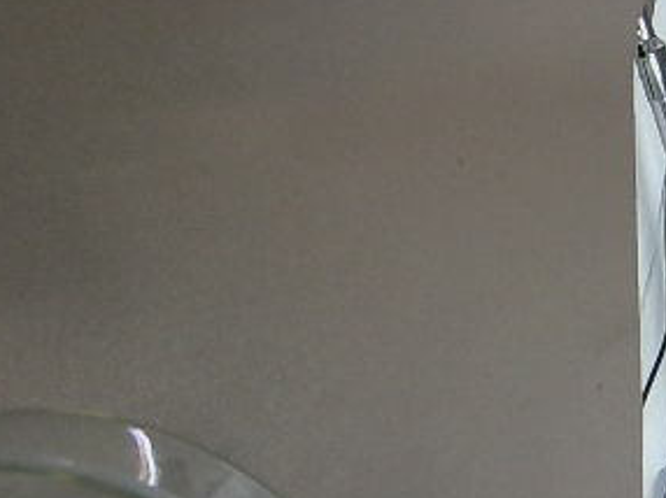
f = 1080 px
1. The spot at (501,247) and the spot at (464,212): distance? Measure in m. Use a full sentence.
Measured point to point, the spot at (501,247) and the spot at (464,212) are 0.025 meters apart.
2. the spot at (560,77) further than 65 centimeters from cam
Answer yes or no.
No
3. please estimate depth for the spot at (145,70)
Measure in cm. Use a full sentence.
The spot at (145,70) is at a depth of 23.6 centimeters.
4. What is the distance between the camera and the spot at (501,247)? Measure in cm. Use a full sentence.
The depth of the spot at (501,247) is 34.9 centimeters.
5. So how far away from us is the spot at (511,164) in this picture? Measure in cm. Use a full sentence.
Looking through the camera, the spot at (511,164) is about 34.9 centimeters away.
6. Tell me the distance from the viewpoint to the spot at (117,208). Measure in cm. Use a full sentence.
Seen from the camera, the spot at (117,208) lies at a depth of 23.4 centimeters.
